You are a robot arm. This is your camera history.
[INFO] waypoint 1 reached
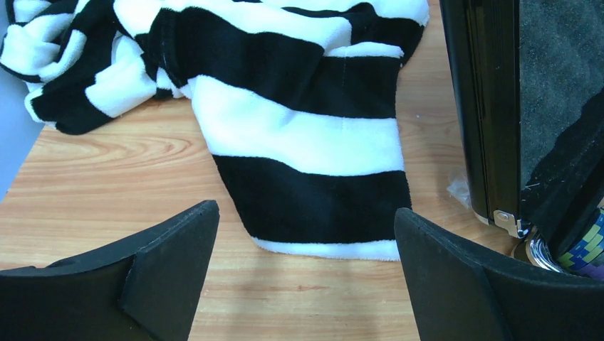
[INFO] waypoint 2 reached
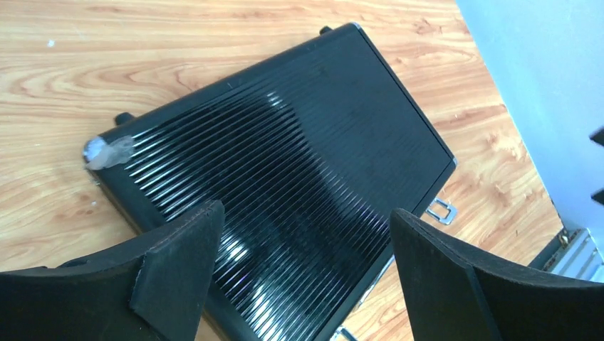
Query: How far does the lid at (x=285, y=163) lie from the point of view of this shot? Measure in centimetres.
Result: 24.0 cm
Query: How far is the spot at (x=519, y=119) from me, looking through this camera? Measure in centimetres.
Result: 65.0 cm
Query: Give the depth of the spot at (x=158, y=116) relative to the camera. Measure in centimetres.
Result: 20.4 cm
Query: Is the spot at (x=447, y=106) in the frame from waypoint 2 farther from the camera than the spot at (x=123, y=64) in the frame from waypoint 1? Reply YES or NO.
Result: YES
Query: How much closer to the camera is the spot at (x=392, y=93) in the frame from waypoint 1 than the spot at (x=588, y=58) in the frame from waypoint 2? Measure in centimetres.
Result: 28.3 cm
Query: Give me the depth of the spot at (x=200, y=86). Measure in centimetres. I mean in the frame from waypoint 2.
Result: 29.4 cm
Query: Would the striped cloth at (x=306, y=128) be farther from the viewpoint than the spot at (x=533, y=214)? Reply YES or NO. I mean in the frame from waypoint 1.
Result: YES
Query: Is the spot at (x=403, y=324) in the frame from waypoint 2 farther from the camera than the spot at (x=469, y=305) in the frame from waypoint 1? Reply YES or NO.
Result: YES
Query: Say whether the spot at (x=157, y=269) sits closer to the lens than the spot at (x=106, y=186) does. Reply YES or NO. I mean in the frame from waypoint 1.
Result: YES
